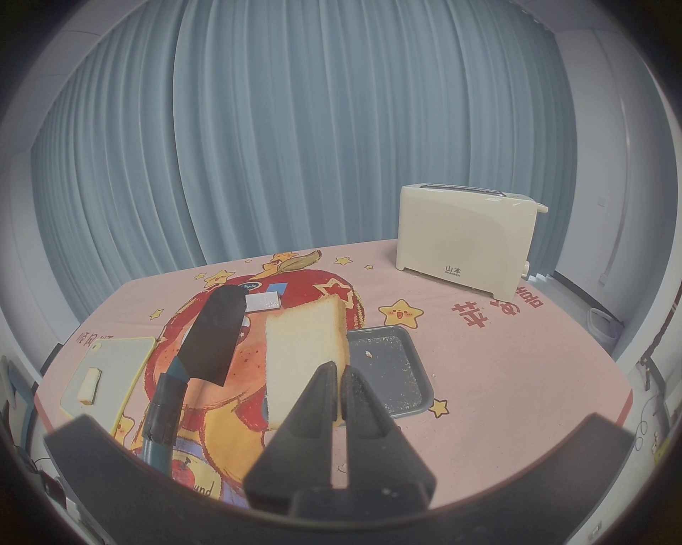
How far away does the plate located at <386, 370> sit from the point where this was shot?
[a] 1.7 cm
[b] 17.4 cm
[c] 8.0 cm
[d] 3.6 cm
[b] 17.4 cm
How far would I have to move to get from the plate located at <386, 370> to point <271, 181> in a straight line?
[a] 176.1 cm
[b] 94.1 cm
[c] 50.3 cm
[b] 94.1 cm
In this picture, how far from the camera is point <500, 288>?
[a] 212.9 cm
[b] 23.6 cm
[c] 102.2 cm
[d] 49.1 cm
[b] 23.6 cm
